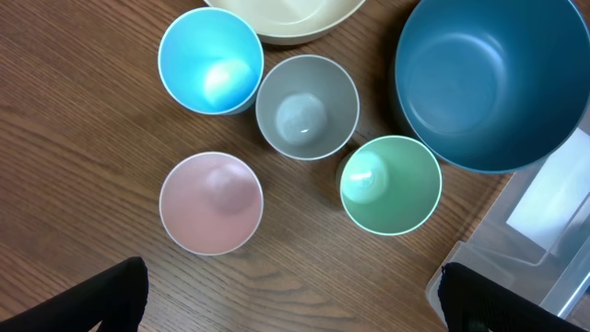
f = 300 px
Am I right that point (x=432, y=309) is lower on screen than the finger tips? yep
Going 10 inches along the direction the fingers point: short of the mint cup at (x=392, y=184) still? nope
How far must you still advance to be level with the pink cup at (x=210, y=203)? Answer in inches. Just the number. 6.9
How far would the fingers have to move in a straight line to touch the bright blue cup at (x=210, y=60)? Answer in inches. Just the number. 9.7
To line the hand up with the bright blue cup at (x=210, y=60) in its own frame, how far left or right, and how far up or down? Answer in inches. left 3.2; up 1.5
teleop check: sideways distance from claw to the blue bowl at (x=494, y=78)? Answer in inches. right 8.1
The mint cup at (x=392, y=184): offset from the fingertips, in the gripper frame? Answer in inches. right 3.8; down 3.0; forward 7.5
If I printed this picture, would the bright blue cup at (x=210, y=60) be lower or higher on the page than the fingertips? higher
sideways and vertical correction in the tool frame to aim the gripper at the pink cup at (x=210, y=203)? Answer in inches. left 3.3; down 3.5
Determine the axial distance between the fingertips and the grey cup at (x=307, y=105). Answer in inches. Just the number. 8.9
